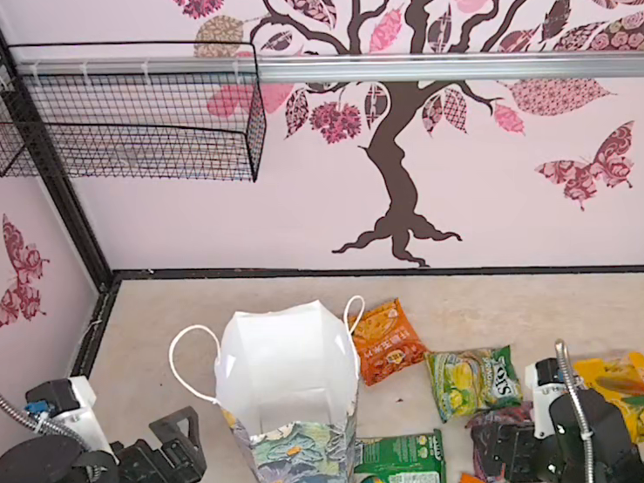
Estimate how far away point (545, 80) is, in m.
0.993
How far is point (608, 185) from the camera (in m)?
1.156
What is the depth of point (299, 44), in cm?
93.0
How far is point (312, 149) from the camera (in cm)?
108.2
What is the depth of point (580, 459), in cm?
63.5
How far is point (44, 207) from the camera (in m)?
1.081
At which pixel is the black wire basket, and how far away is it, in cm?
(171, 125), 81.4 cm
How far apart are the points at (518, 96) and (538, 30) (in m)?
0.110
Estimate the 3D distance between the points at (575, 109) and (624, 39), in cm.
12.6
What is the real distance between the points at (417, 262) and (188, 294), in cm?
44.8
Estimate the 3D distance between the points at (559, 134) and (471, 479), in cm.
59.1
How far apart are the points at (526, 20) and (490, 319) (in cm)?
49.4
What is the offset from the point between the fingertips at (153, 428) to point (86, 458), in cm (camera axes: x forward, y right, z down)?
-20.3, 2.3, -1.0
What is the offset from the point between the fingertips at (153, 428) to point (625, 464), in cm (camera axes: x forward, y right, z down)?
-3.8, 47.9, 3.0
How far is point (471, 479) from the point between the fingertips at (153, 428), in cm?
48.3
